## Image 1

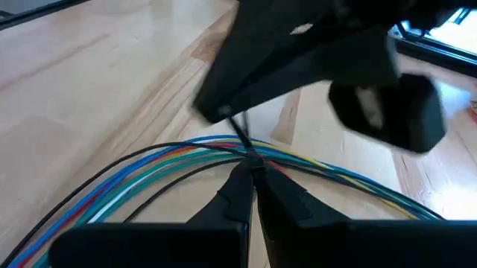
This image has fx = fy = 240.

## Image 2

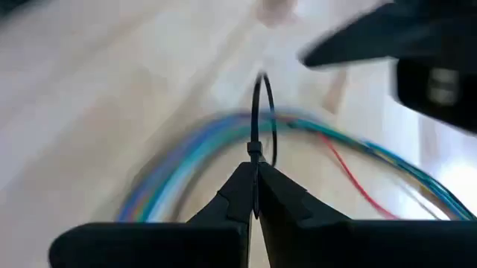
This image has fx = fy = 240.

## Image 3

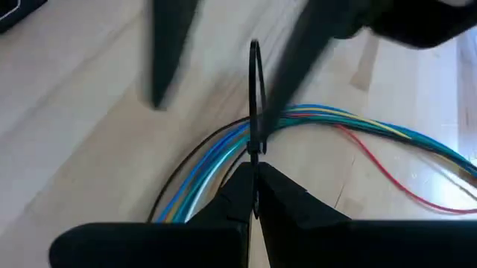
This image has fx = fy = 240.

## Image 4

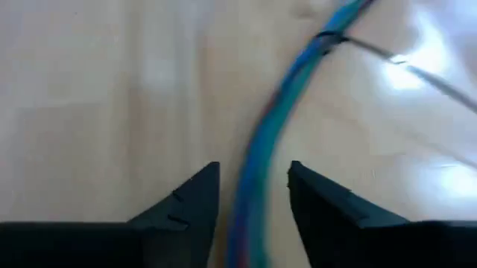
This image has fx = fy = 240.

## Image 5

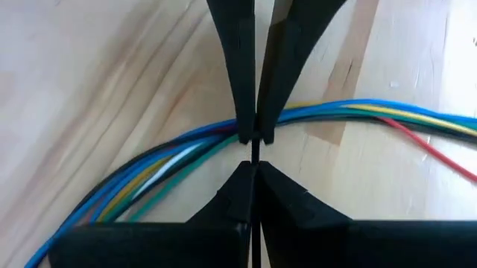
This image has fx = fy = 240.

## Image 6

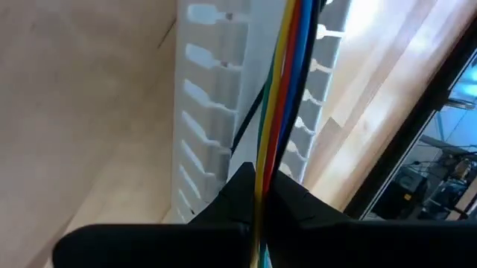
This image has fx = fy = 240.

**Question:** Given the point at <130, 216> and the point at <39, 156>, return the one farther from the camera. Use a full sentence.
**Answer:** When the point at <130, 216> and the point at <39, 156> are compared by camera distance, the farther is the point at <130, 216>.

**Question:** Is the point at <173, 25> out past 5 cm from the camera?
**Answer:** Yep

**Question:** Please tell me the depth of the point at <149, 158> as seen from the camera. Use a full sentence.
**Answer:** The point at <149, 158> has a depth from the camera of 11.6 cm.

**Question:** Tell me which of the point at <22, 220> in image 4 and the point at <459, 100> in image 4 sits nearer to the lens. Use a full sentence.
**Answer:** Of the point at <22, 220> in image 4 and the point at <459, 100> in image 4, nearest the camera position is the point at <22, 220> in image 4.

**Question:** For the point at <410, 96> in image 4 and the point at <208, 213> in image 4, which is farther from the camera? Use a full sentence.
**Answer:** Of the pair the point at <410, 96> in image 4 and the point at <208, 213> in image 4, the one farther out is the point at <410, 96> in image 4.

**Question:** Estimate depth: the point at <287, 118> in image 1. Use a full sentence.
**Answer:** Along the camera's viewing axis, the point at <287, 118> in image 1 is 22.6 cm out.

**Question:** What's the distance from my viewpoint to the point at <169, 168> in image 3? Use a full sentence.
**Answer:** Looking through the camera, the point at <169, 168> in image 3 is about 16.8 cm away.

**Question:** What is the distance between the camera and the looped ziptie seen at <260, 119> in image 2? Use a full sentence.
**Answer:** The camera sees the looped ziptie seen at <260, 119> in image 2 at a depth of 21.1 cm.

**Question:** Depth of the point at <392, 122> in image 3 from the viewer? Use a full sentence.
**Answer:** Along the camera's viewing axis, the point at <392, 122> in image 3 is 21.3 cm out.

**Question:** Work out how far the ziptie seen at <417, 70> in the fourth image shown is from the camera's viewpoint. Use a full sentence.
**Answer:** Seen from the camera, the ziptie seen at <417, 70> in the fourth image shown lies at a depth of 16.0 cm.

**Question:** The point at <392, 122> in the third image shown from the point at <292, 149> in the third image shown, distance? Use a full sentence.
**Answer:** The vector from the point at <392, 122> in the third image shown to the point at <292, 149> in the third image shown has a length of 10.2 cm.

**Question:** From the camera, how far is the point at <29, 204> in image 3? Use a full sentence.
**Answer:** The photo places the point at <29, 204> in image 3 at a depth of 14.5 cm.

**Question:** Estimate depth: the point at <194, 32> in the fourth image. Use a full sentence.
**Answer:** The distance between the lens and the point at <194, 32> in the fourth image is 15.5 cm.

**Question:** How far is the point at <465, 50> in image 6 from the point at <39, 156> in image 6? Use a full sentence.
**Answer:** The actual distance between the point at <465, 50> in image 6 and the point at <39, 156> in image 6 is close to 37.5 cm.

